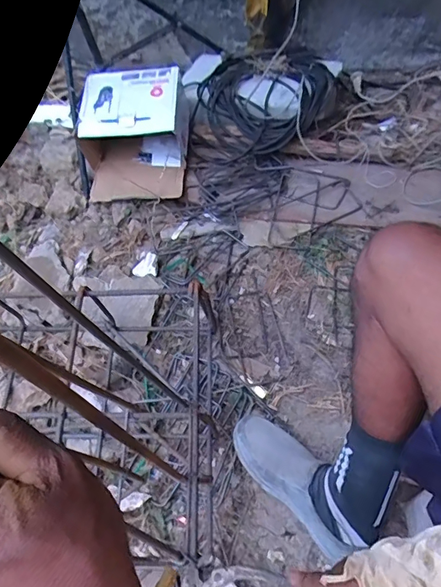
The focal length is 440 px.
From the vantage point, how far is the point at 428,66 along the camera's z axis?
1.129 metres

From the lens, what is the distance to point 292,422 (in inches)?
30.65

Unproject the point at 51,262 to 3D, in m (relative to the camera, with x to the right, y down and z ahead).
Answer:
(-0.350, -0.064, 0.914)

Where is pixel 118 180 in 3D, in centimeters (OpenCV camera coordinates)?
(-23.2, -25.7, 100.1)

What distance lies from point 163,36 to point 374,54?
554mm

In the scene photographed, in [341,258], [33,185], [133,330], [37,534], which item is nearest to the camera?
[37,534]

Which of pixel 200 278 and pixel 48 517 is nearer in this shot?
pixel 48 517

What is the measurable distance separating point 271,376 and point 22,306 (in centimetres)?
51.9

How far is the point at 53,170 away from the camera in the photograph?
1116 mm

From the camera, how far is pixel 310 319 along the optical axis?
86.1cm

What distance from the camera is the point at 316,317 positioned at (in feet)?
2.818

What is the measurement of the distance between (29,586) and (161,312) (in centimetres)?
72.1

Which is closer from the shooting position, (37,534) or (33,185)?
(37,534)

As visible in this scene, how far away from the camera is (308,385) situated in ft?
2.642

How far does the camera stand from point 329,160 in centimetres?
101.4

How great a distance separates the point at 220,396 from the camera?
80.3 cm

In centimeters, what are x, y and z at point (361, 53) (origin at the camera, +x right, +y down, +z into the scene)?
(36.5, -62.3, 114.5)

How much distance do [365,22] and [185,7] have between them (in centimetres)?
45.6

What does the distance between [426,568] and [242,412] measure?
1.458ft

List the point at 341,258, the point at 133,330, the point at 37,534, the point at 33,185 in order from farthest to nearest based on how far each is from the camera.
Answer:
the point at 33,185 > the point at 341,258 > the point at 133,330 > the point at 37,534

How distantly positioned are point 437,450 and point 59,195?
3.051 feet

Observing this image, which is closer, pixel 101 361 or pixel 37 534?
pixel 37 534

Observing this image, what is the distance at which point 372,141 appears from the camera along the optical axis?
999 mm
